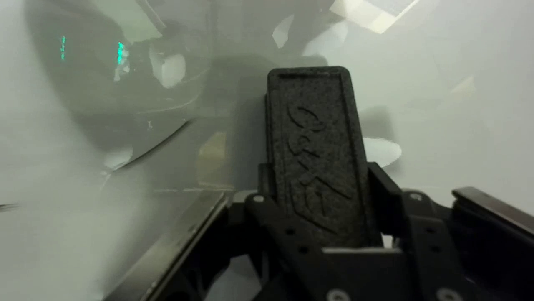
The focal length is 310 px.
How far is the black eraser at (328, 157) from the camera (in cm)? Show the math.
True size ~ 4.5 cm
Edge pixels: (272, 167), (364, 151)
Size in the image = sqrt((364 - 272)**2 + (167 - 151)**2) = 93 px
Depth = focal length * true size / size in the image = 310 * 4.5 / 93 = 15.0 cm
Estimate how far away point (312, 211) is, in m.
0.138
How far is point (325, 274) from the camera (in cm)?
7.4
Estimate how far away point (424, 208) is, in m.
0.115
